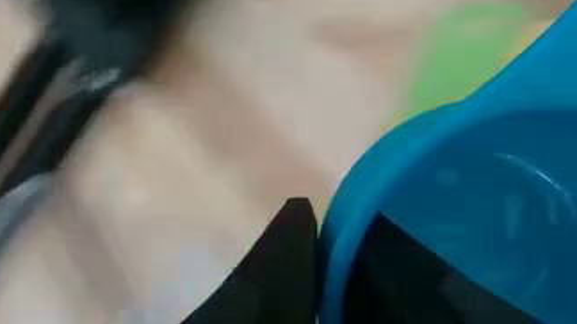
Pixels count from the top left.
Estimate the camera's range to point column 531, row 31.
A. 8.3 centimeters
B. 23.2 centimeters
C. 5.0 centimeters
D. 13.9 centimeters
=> B. 23.2 centimeters
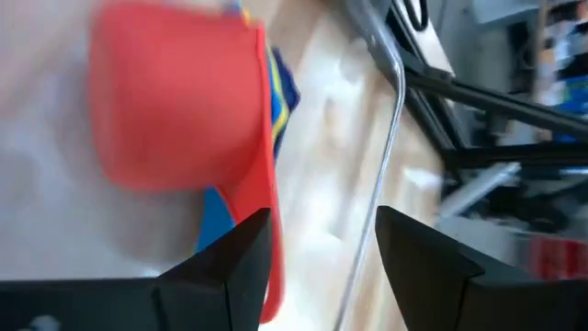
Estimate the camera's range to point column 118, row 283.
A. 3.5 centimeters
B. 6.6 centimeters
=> A. 3.5 centimeters
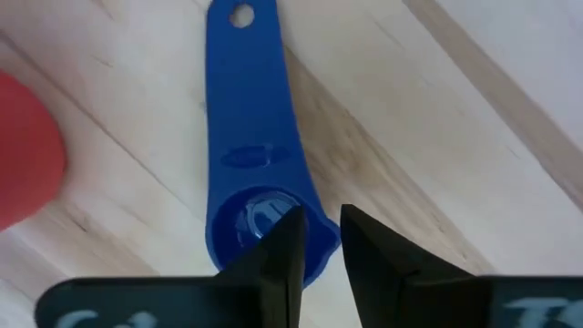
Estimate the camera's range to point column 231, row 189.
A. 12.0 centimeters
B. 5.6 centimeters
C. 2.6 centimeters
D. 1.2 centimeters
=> A. 12.0 centimeters
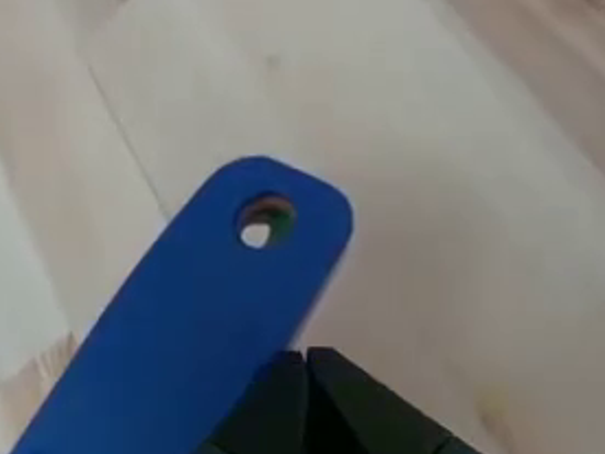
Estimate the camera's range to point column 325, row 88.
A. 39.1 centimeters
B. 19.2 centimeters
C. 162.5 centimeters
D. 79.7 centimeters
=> B. 19.2 centimeters
